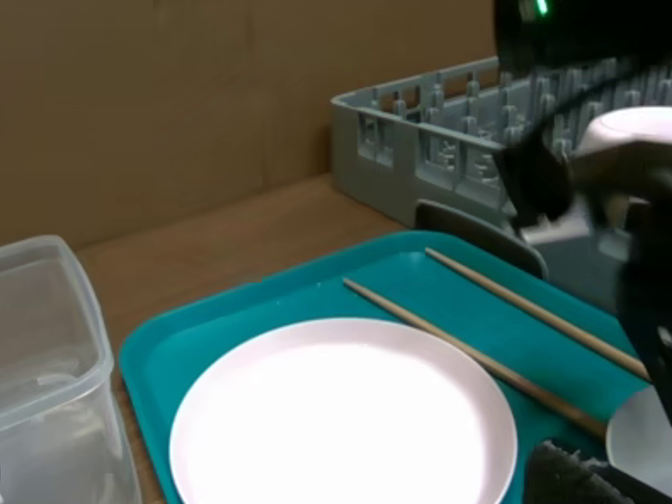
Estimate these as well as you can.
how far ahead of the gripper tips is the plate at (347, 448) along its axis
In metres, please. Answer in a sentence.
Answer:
Measured along the approach axis, the fingertips are short of the plate at (347, 448) by 0.161 metres.
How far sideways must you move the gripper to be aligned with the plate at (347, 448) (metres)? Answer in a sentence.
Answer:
The lateral offset of the plate at (347, 448) from the gripper fingertips is 0.048 metres right.
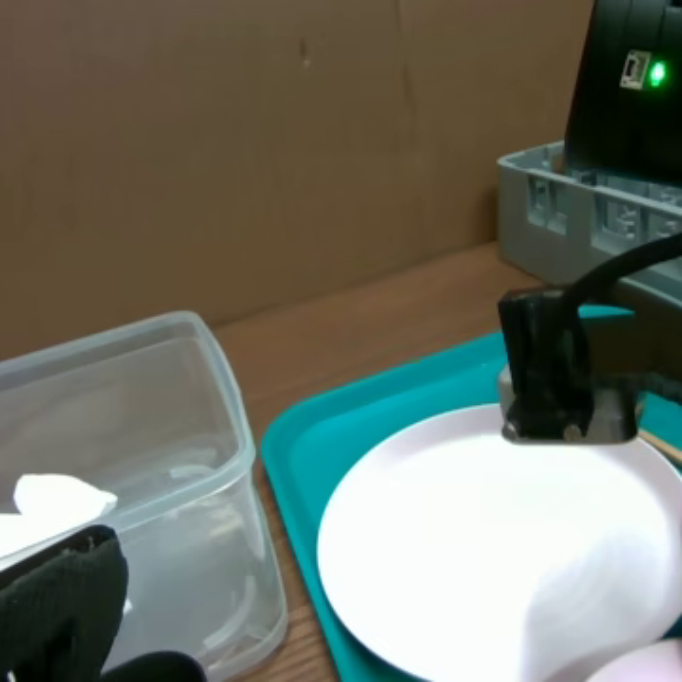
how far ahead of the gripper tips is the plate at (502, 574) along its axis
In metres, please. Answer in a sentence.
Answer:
Measured along the approach axis, the fingertips are short of the plate at (502, 574) by 0.146 metres.
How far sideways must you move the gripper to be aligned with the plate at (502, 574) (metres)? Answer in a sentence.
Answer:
The lateral offset of the plate at (502, 574) from the gripper fingertips is 0.039 metres right.
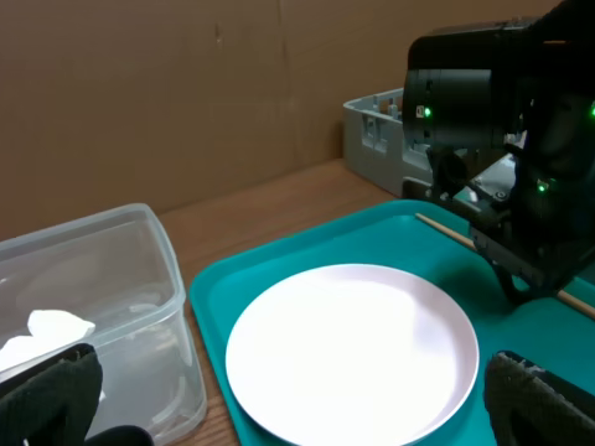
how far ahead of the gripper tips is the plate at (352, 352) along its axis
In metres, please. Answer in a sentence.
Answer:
Measured along the approach axis, the fingertips are short of the plate at (352, 352) by 0.167 metres.
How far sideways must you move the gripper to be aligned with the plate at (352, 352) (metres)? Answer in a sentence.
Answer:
The lateral offset of the plate at (352, 352) from the gripper fingertips is 0.045 metres right.
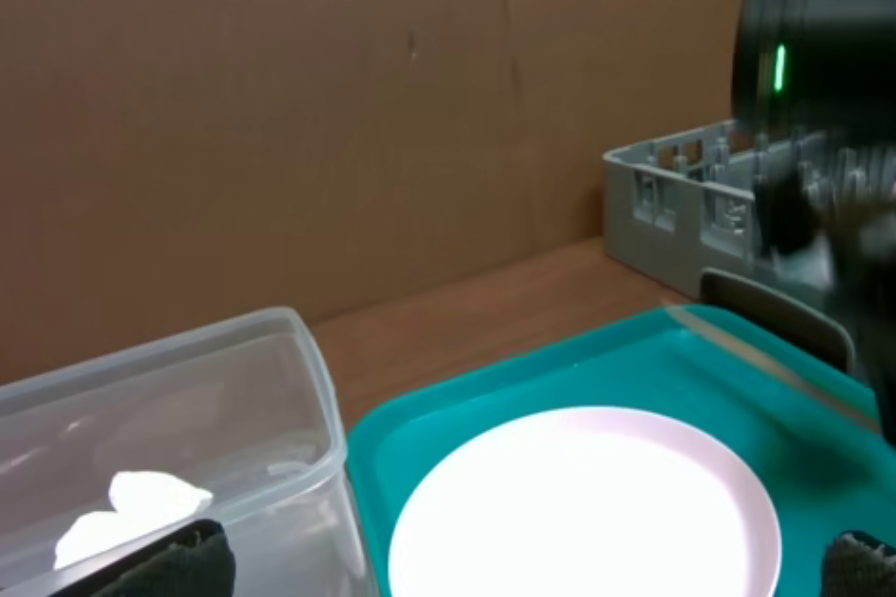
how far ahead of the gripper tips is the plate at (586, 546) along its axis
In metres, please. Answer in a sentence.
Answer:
Measured along the approach axis, the fingertips are short of the plate at (586, 546) by 0.161 metres.
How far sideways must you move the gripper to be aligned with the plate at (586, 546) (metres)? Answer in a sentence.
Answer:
The lateral offset of the plate at (586, 546) from the gripper fingertips is 0.029 metres right.
